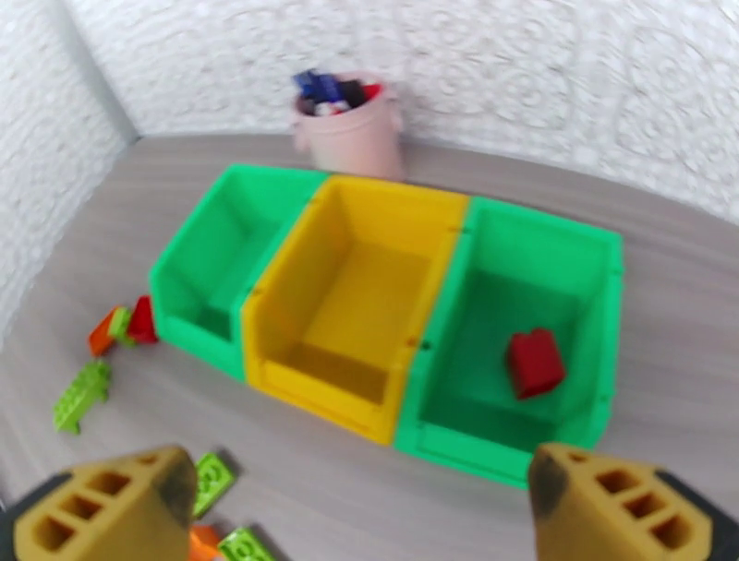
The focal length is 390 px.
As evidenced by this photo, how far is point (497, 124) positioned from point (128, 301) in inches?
19.16

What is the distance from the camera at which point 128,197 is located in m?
0.530

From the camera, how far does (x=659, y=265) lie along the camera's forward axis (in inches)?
11.47

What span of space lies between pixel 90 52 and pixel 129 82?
0.135m

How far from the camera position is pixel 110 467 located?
0.068m

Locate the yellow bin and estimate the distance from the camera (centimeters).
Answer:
(398,193), 29.3 centimeters

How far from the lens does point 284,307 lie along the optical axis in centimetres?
28.9

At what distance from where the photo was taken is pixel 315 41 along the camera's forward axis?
0.390m

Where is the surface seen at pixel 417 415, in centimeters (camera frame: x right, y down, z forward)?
(3.0, 7.9, 22.1)

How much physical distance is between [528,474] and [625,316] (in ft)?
0.847

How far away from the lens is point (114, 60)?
503 mm

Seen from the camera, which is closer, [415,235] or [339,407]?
[339,407]

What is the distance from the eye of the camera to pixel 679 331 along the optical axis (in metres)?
0.252

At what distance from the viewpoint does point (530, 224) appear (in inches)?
10.14

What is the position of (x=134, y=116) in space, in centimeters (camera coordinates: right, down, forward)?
(-49.0, -35.2, 64.1)

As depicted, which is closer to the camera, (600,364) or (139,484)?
(139,484)

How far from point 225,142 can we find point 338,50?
0.791 ft

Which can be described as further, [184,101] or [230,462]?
[184,101]
